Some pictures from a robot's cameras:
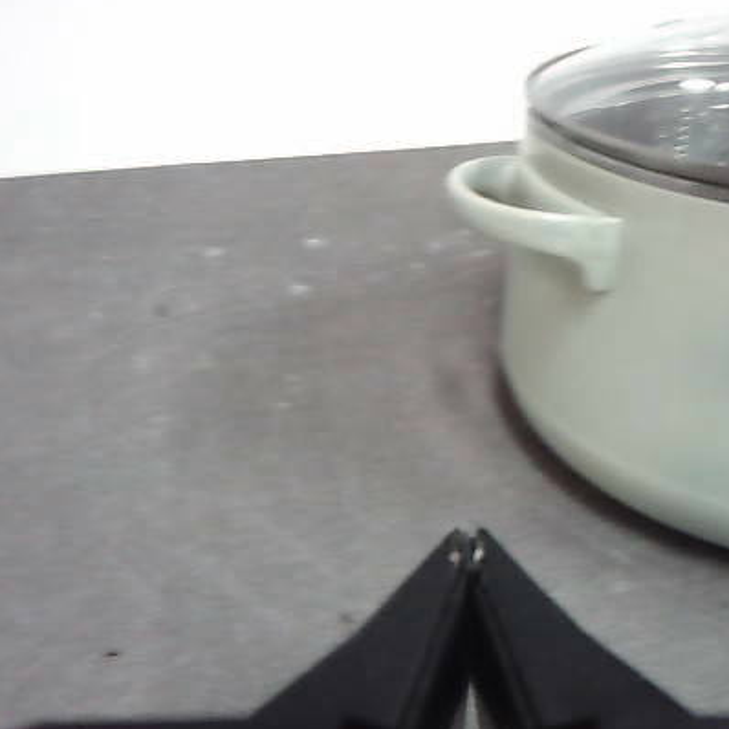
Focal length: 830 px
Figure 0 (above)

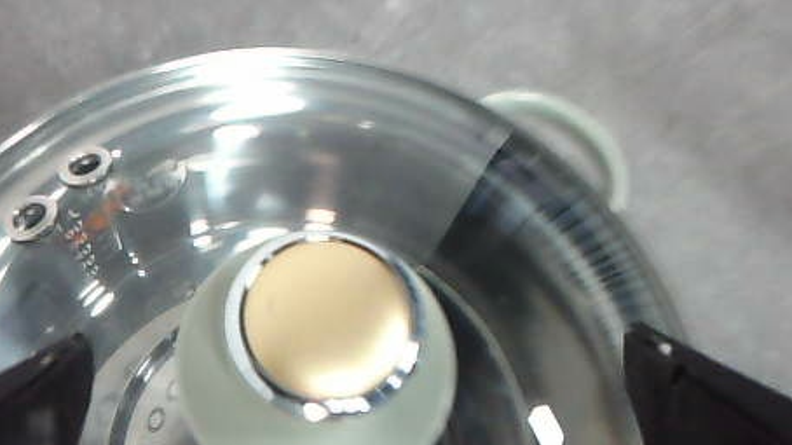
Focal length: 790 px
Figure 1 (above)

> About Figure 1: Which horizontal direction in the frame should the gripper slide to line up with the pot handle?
Right.
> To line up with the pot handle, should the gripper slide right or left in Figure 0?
Right.
